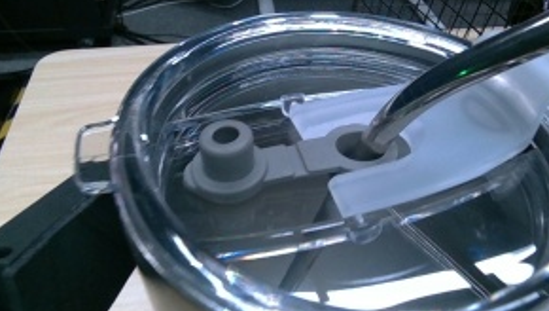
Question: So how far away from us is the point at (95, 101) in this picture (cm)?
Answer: About 34.8 cm.

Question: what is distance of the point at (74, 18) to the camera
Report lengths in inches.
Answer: About 59.5 in.

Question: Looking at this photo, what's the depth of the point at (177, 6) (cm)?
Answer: About 191.5 cm.

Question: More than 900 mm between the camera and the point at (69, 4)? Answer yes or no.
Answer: Yes.

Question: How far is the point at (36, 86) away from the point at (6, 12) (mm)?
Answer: About 1335 mm.

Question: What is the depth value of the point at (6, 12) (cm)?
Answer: About 142.6 cm.

